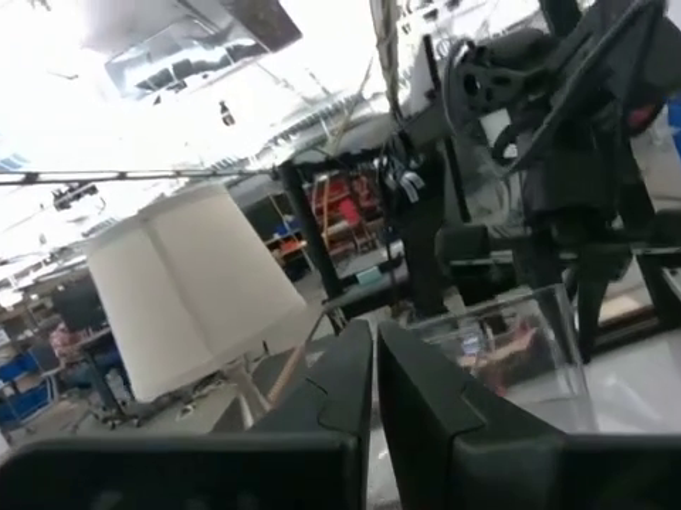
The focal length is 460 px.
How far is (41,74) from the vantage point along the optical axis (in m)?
3.096

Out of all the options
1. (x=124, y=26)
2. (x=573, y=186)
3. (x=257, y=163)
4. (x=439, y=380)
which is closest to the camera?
(x=439, y=380)

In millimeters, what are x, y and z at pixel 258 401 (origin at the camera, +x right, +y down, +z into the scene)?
(-114, 204, 633)

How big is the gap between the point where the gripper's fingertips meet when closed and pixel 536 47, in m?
0.361

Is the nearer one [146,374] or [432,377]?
[432,377]

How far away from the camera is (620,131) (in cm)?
30.8

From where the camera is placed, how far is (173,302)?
509mm

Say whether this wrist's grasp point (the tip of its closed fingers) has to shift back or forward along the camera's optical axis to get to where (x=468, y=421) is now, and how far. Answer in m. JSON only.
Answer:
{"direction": "back", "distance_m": 0.049}

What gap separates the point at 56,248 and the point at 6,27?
8.503ft

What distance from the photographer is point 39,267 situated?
4.579 meters

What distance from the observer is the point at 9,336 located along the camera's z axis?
4.404m

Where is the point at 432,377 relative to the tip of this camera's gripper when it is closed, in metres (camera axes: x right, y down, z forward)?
(0.007, 0.000, -0.035)

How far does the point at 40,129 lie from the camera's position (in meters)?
3.576

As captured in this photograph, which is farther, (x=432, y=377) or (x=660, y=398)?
(x=660, y=398)

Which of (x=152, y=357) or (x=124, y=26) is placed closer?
(x=152, y=357)

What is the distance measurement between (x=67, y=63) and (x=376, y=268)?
119.90 inches

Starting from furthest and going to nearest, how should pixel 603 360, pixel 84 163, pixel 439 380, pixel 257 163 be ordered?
pixel 257 163, pixel 84 163, pixel 603 360, pixel 439 380

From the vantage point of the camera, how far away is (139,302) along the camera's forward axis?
0.512 m

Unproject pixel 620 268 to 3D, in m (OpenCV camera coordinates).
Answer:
(0.191, 0.009, 0.315)

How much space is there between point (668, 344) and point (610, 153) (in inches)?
19.83

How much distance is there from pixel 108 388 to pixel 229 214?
13.379ft

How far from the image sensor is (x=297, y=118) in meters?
4.636

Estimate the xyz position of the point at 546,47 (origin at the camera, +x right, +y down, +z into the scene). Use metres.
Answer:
(0.169, -0.170, 0.379)

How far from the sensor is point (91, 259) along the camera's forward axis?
1.770 ft

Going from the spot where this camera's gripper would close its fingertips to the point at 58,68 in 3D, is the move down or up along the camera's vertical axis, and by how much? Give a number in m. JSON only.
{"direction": "up", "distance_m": 1.314}

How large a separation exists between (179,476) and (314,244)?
3.843ft

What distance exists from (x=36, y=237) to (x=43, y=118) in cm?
158.5
